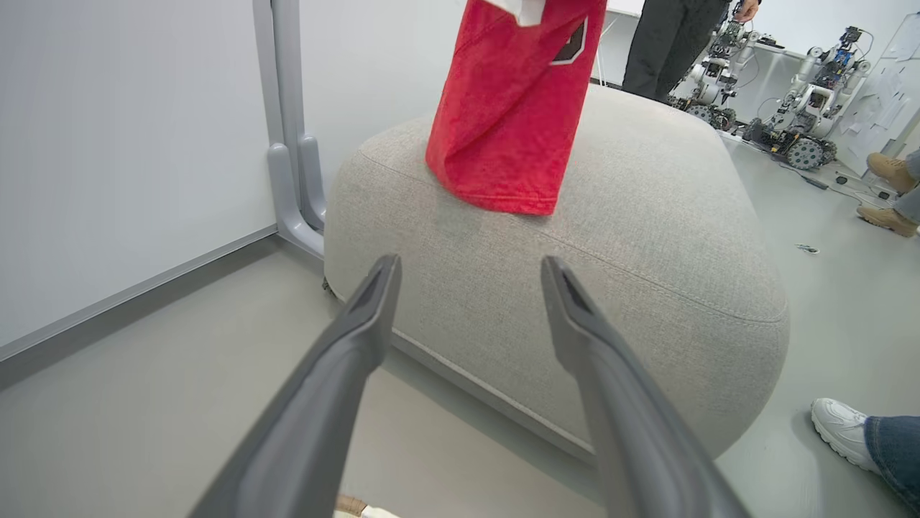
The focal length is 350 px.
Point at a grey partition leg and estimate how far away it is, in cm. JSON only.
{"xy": [287, 165], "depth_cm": 63.5}
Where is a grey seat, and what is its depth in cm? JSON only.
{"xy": [647, 237], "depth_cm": 34.7}
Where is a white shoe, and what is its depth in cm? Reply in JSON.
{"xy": [841, 428], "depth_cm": 56.3}
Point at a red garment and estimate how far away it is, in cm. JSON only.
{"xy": [510, 108], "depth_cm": 33.5}
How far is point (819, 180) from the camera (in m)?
2.308
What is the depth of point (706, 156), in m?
0.637
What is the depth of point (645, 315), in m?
0.321
